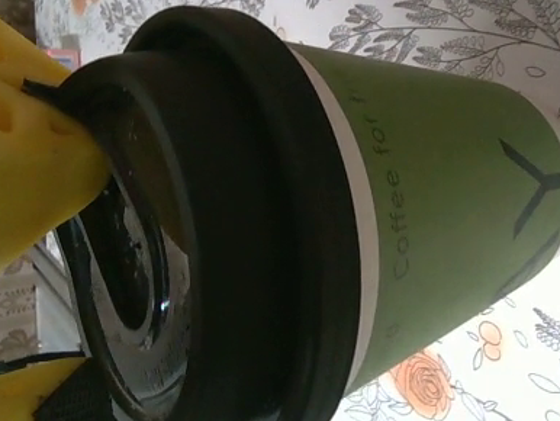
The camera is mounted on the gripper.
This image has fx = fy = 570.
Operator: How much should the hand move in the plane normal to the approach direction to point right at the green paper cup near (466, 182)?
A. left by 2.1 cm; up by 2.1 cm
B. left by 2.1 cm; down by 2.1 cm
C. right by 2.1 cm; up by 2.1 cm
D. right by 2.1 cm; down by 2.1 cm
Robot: C
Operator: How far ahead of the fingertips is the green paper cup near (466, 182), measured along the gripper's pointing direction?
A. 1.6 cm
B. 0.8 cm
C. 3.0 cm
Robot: C
